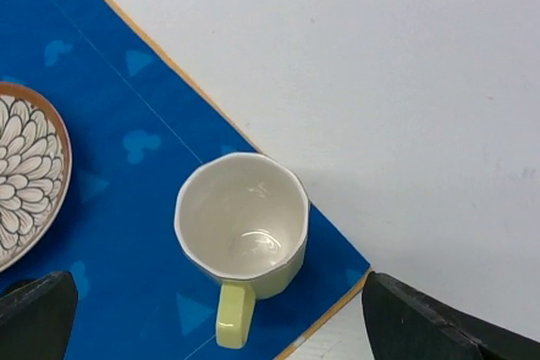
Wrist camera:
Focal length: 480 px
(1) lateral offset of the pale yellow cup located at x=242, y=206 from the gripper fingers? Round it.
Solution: 2 cm to the right to line up with the pale yellow cup located at x=242, y=206.
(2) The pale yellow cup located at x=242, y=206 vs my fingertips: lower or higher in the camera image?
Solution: In the camera image, the pale yellow cup located at x=242, y=206 appears higher than the fingertips.
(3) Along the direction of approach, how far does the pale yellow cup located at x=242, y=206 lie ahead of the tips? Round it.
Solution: Around 15 cm forward.
